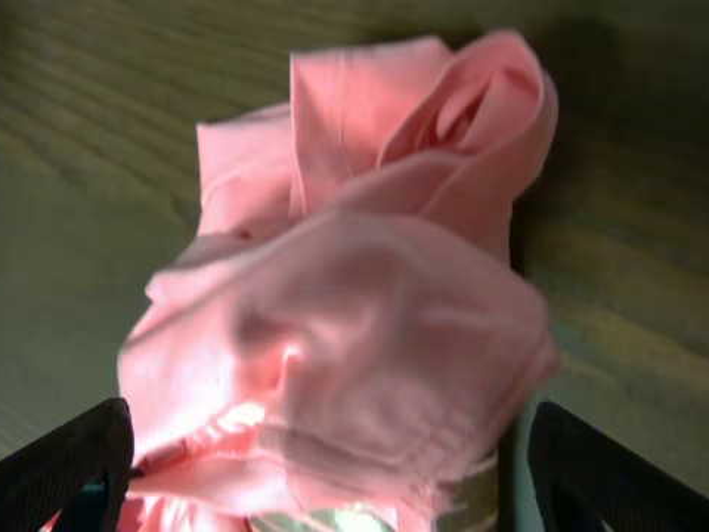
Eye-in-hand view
- How long would a straight line from the surface at (58, 28) to the surface at (19, 111) be?
(A) 2 inches
(B) 3 inches
- A
- Please report the distance between the lens and the surface at (111, 49).
(A) 20 inches
(B) 5 inches
(C) 10 inches
- C
- How far is the surface at (118, 460) from me, looking through this camera?
(A) 3 inches
(B) 6 inches
- A
